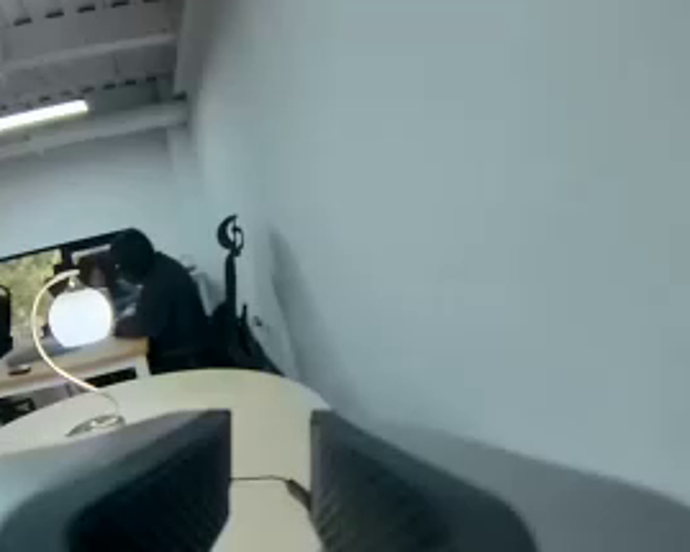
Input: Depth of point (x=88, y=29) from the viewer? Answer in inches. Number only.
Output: 79.5
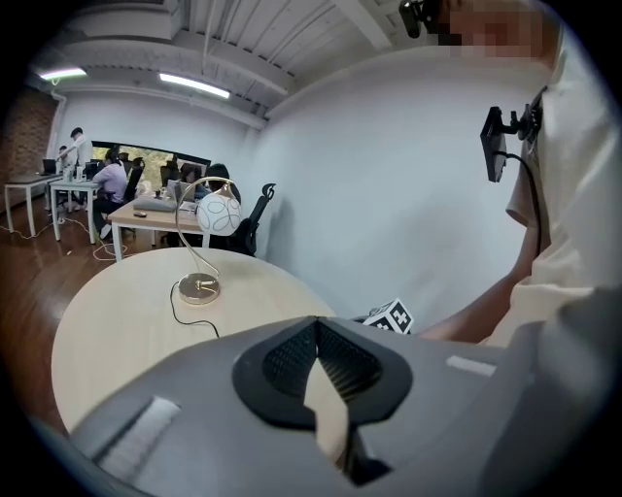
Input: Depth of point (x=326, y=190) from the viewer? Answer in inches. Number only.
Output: 45.1
